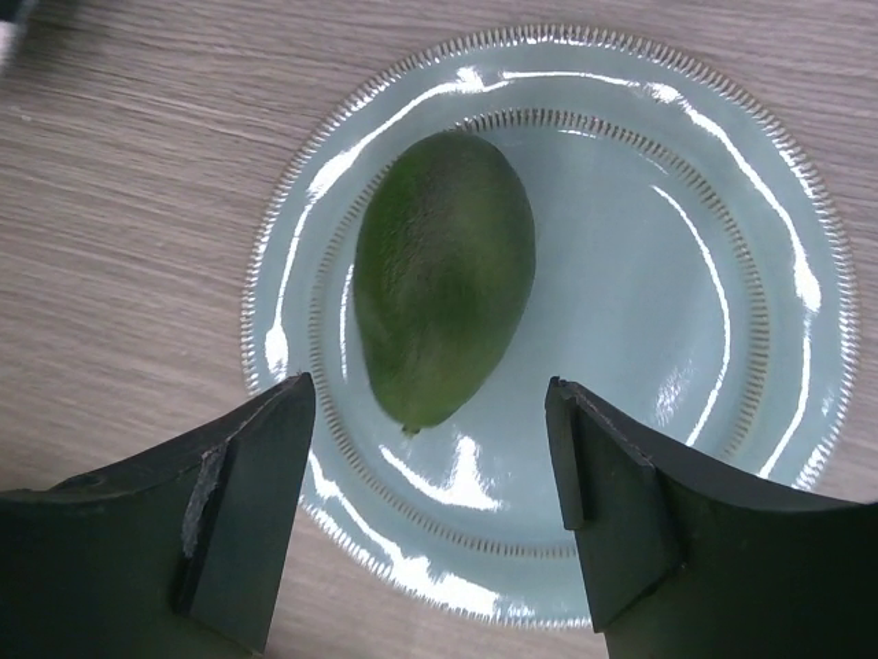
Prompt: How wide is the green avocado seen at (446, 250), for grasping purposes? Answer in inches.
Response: I'd estimate 2.2 inches.

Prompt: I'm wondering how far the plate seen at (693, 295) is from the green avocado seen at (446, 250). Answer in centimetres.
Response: roughly 9.7 centimetres

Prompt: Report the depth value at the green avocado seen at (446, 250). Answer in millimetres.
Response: Close to 155 millimetres.

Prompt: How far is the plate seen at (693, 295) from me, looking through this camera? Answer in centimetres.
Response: The camera is 19.2 centimetres from the plate seen at (693, 295).

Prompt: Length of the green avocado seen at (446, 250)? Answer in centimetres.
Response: 9.1 centimetres end to end.

